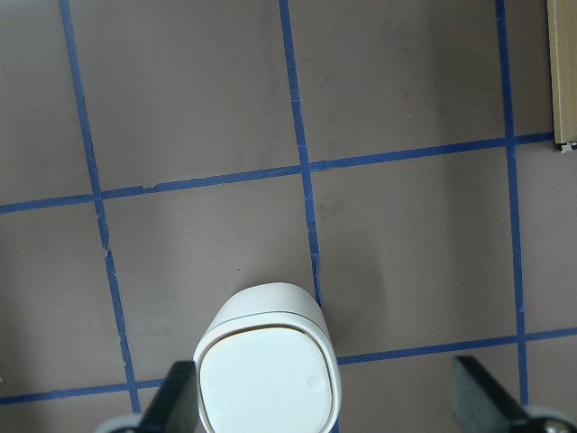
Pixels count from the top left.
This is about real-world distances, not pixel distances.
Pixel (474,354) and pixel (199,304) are 13.4 inches apart.
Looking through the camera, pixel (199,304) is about 19.7 inches away.
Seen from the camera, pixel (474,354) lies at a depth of 20.1 inches.
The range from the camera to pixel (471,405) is 5.1 inches.
